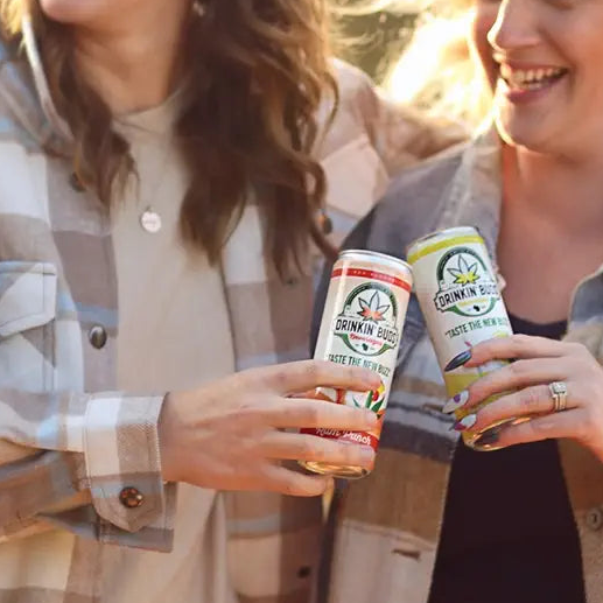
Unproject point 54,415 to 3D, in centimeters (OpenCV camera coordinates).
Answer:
(-36, 16, 236)

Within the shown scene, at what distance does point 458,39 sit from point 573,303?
0.69 m

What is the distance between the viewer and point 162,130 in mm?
2822

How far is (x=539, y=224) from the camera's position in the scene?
285 centimetres

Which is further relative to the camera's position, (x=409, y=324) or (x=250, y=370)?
(x=409, y=324)

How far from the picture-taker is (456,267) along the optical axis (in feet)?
7.53

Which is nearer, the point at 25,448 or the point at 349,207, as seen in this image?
the point at 25,448

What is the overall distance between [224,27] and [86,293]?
1.94ft

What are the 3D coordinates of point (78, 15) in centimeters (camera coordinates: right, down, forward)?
(-35, -45, 262)

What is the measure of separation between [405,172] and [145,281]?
0.64 meters

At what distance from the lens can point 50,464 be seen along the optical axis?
2.35 metres

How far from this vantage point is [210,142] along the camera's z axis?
2803 mm

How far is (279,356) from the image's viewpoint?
2.79 metres

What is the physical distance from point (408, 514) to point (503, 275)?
453 millimetres

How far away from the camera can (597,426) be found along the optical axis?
7.57ft

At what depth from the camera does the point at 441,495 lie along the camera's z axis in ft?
8.66

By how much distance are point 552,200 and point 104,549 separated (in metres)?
0.99

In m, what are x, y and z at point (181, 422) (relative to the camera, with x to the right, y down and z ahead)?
(-0.17, 0.17, 2.33)

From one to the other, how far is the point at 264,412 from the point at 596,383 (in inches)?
19.2

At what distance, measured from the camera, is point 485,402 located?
2231 mm

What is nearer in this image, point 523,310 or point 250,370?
point 250,370
